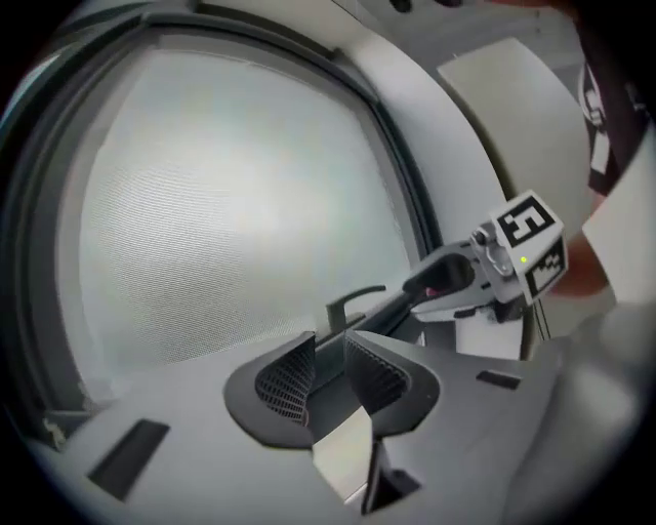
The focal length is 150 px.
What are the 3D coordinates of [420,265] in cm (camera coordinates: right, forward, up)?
(13.4, 20.6, -0.5)

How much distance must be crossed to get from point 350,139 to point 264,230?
1.421ft

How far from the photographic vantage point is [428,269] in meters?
0.192

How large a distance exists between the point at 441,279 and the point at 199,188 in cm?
35.0

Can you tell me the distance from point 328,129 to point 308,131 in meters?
0.097

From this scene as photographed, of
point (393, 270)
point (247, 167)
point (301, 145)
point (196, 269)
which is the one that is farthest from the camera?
point (393, 270)

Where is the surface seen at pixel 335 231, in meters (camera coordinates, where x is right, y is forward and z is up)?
(0.014, 0.298, 0.059)

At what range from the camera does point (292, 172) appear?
0.256 m

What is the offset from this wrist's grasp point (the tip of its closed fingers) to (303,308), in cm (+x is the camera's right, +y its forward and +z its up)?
(-4.4, 11.4, -1.7)

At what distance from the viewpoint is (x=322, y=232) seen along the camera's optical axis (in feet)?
0.903

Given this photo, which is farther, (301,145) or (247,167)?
(301,145)

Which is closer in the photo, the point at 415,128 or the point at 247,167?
the point at 247,167

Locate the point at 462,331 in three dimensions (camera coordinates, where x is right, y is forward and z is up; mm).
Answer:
(483, 426, -254)

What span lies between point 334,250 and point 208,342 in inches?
9.34

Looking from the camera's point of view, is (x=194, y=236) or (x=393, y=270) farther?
(x=393, y=270)

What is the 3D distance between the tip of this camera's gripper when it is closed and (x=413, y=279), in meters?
0.144

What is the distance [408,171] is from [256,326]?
60.7 centimetres

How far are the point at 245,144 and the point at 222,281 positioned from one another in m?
0.223

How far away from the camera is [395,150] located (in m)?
0.458

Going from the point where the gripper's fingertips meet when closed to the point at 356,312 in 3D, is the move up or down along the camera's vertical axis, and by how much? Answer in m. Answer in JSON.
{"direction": "down", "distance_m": 0.044}

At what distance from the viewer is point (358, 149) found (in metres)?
0.438

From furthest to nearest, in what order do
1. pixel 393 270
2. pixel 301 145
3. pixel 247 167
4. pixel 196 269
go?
pixel 393 270 > pixel 301 145 > pixel 247 167 > pixel 196 269

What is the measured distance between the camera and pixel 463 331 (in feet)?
1.389

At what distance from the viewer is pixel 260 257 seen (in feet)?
0.649

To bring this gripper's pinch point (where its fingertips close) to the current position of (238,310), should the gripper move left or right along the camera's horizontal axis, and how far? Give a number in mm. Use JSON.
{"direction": "left", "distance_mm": 117}

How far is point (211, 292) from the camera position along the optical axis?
152mm

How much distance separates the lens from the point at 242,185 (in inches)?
7.65
